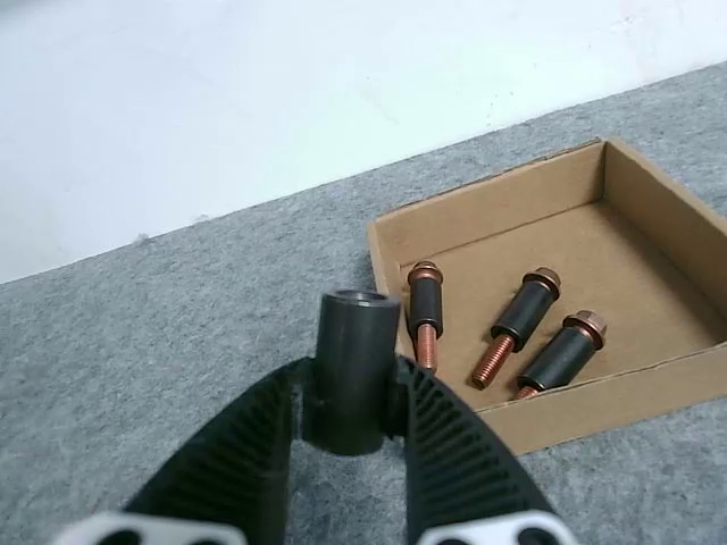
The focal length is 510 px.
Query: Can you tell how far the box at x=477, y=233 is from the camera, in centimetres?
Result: approx. 32.0 cm
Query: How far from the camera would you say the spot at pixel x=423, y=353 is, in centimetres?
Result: approx. 25.3 cm
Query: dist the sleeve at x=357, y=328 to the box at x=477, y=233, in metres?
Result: approx. 0.214 m
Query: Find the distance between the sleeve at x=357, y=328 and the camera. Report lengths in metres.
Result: approx. 0.120 m
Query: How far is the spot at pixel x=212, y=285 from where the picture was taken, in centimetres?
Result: approx. 38.5 cm
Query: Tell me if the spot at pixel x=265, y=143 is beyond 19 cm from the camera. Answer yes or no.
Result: yes
